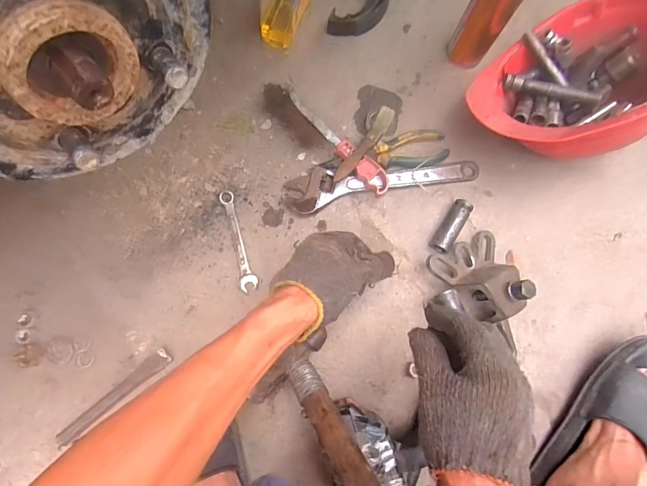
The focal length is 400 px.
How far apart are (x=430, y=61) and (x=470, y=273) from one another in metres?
0.339

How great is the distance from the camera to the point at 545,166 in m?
0.584

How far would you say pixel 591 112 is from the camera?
565 mm

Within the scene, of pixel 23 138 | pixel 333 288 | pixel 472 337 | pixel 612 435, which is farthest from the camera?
pixel 612 435

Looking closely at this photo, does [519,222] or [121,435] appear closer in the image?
[121,435]

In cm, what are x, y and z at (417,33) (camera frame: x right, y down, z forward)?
(14.9, -33.1, 62.5)

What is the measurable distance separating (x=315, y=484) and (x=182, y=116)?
21.39 inches

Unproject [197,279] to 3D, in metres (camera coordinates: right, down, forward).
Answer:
(-0.174, 0.050, 0.548)

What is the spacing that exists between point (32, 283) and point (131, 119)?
1.359 feet

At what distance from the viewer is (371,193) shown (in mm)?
577

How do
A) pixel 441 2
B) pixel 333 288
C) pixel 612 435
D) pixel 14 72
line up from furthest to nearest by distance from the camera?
1. pixel 441 2
2. pixel 612 435
3. pixel 333 288
4. pixel 14 72

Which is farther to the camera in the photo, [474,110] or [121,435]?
[474,110]

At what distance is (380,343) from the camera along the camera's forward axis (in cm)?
54.6

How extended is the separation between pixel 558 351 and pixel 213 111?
1.981 ft

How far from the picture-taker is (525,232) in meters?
0.576

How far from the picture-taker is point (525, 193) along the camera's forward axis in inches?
22.96

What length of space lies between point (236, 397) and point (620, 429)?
45.2cm

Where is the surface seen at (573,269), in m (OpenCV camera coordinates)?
(0.362, 0.038, 0.573)

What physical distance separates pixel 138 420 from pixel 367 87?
533mm

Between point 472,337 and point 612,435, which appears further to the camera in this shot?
point 612,435

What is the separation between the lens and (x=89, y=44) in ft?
0.646

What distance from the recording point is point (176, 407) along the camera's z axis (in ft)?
0.925

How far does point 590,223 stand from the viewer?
1.921 ft
